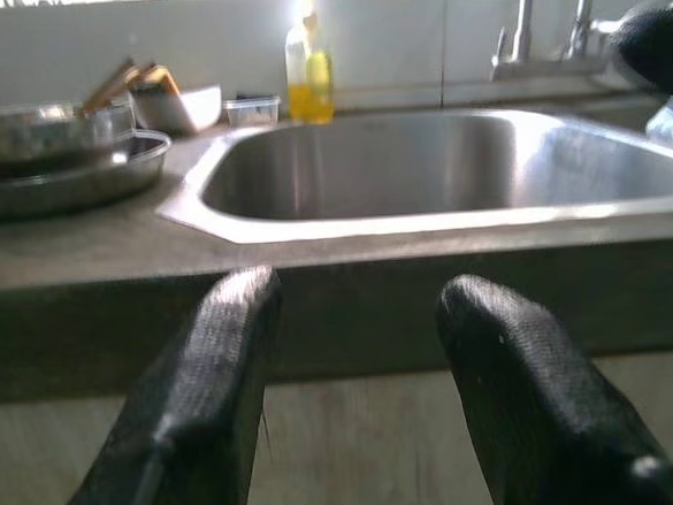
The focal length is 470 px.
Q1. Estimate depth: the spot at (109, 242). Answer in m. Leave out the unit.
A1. 0.28

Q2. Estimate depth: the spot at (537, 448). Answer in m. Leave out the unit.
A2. 0.06

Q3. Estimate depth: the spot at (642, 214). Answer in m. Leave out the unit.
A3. 0.27

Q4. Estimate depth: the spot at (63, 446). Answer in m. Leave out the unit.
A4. 0.30

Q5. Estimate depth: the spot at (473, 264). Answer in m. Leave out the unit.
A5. 0.24

